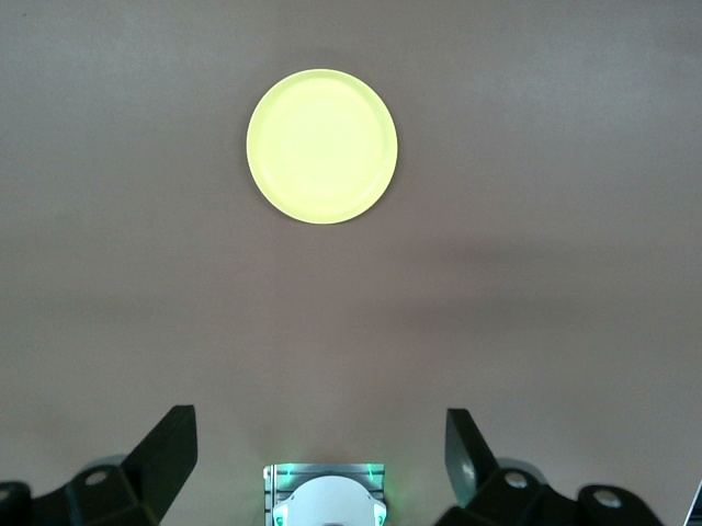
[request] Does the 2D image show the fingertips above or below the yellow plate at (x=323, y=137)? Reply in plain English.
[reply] In the 2D image, the fingertips are below the yellow plate at (x=323, y=137).
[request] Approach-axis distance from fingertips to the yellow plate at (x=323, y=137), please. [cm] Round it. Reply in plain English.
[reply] The fingertips would come level with the yellow plate after a forward move of 39 cm.
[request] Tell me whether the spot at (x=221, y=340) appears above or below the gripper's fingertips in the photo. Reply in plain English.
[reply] In the photo, the spot at (x=221, y=340) is above the gripper's fingertips.
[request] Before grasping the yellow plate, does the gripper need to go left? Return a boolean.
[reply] true
